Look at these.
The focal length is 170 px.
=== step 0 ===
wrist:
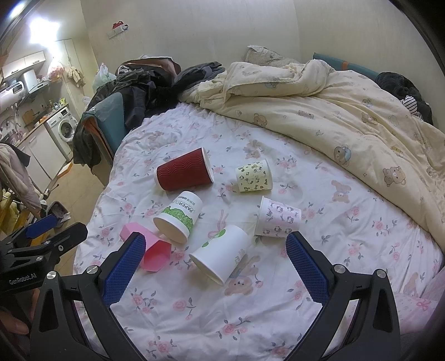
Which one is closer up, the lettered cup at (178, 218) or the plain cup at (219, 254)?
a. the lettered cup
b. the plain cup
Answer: b
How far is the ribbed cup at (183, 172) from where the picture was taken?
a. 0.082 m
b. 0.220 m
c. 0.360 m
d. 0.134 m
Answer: c
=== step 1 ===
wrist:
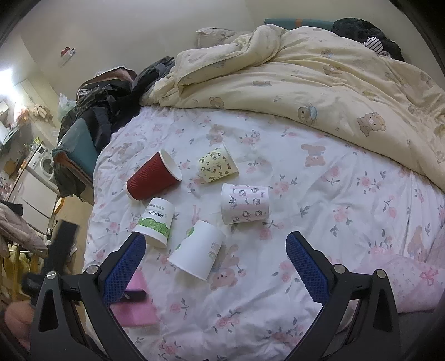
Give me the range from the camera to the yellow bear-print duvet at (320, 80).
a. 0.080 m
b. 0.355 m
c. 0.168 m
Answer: b
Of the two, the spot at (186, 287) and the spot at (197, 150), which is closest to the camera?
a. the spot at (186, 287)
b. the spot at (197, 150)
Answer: a
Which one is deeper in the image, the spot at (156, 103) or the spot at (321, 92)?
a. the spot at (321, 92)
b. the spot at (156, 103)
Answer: b
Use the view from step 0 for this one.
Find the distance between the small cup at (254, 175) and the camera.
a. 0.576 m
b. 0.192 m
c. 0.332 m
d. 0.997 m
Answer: c
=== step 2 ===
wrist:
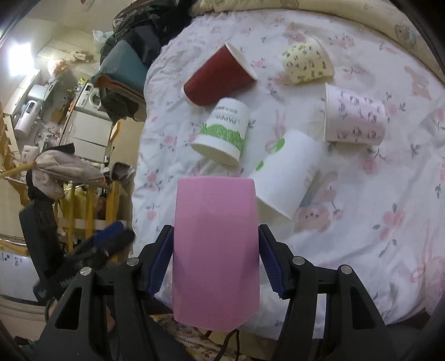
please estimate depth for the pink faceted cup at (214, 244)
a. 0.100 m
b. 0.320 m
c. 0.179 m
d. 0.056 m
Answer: a
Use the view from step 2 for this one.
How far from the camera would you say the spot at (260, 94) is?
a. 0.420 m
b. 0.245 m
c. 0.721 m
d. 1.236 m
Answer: b
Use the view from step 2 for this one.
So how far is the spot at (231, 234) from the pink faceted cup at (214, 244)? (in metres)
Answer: 0.012 m.
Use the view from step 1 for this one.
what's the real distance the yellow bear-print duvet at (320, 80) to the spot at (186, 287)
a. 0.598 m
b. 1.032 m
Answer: a
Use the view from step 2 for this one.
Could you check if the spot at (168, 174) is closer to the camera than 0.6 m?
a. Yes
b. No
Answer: a
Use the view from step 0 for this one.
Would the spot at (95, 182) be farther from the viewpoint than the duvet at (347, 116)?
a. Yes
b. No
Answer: a
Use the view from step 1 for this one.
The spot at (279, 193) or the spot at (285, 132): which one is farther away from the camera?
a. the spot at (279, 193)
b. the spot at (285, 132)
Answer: b
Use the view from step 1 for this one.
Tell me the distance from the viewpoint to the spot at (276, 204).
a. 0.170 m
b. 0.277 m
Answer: b
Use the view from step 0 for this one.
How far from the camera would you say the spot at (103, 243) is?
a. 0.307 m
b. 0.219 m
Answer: a
